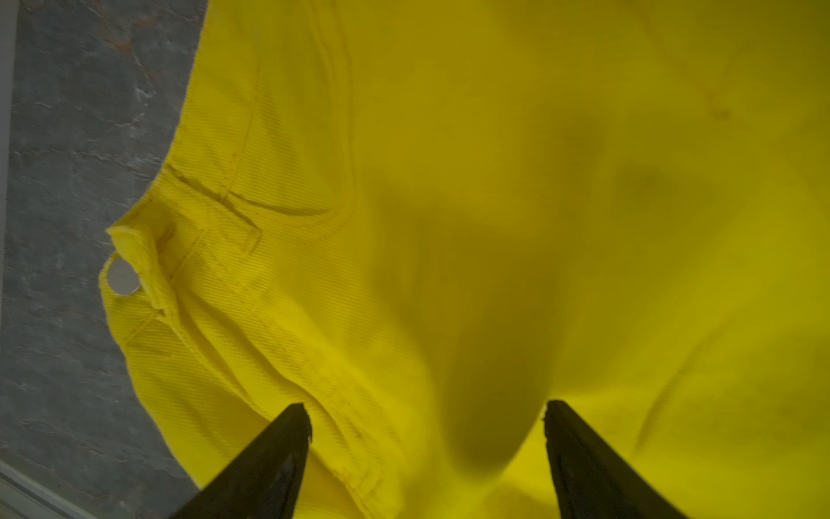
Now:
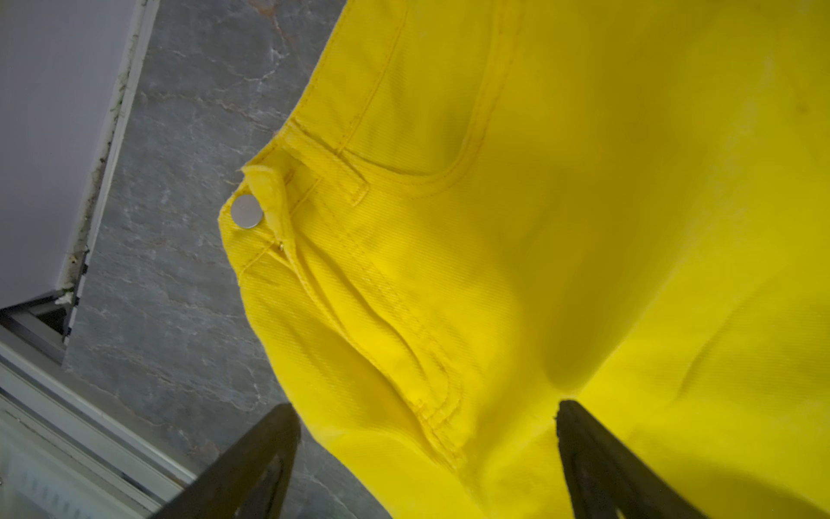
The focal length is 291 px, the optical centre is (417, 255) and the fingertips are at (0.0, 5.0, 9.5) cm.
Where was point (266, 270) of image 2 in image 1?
[154, 339]
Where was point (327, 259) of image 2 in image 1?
[223, 319]
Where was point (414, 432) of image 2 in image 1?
[344, 506]
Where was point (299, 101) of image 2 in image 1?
[172, 143]
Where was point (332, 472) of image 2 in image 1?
out of view
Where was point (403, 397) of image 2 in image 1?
[327, 465]
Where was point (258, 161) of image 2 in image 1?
[130, 218]
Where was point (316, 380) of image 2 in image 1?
[215, 461]
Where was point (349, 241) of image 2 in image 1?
[246, 296]
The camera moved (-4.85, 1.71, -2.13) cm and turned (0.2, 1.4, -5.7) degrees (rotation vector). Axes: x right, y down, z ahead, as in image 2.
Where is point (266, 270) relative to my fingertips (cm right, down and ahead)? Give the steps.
Same point in image 1: (154, 339)
Lens distortion: small
Corrected for the turn = (154, 339) rotated by (-0.2, -1.4, 5.7) degrees = (133, 315)
Disparity in x = 133 − 266 = -133 px
Pixels from centre = 133 − 417 = -284 px
Depth = (focal length × move right − pixels from centre × move ahead) ÷ disparity = (291 × (-4.85) − (-284) × (-2.13)) ÷ (-133) = (-1411.35 − 604.92) ÷ (-133) = -2016.27 ÷ (-133) = 15.2 cm
Right of the camera = (x − centre x) × depth ÷ focal length = (266 − 417) × 15.2 ÷ 291 = -7.9 cm
Down from the camera = (y − centre y) × depth ÷ focal length = (270 − 255) × 15.2 ÷ 291 = 0.8 cm
Offset = (right, down, depth) − fingertips = (-7.9, 0.8, 15.2) − (0.0, 5.0, 9.5) = (-7.9, -4.2, 5.7) cm
Between the fingers? no
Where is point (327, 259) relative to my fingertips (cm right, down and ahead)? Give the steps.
Same point in image 1: (223, 319)
Lens distortion: small
Corrected for the turn = (223, 319) rotated by (-0.2, -1.4, 5.7) degrees = (207, 301)
Disparity in x = 207 − 327 = -120 px
Pixels from centre = 207 − 417 = -210 px
Depth = (focal length × move right − pixels from centre × move ahead) ÷ disparity = (291 × (-4.85) − (-210) × (-2.13)) ÷ (-120) = (-1411.35 − 447.3) ÷ (-120) = -1858.65 ÷ (-120) = 15.5 cm
Right of the camera = (x − centre x) × depth ÷ focal length = (327 − 417) × 15.5 ÷ 291 = -4.8 cm
Down from the camera = (y − centre y) × depth ÷ focal length = (259 − 255) × 15.5 ÷ 291 = 0.2 cm
Offset = (right, down, depth) − fingertips = (-4.8, 0.2, 15.5) − (0.0, 5.0, 9.5) = (-4.8, -4.8, 6.0) cm
Between the fingers? no
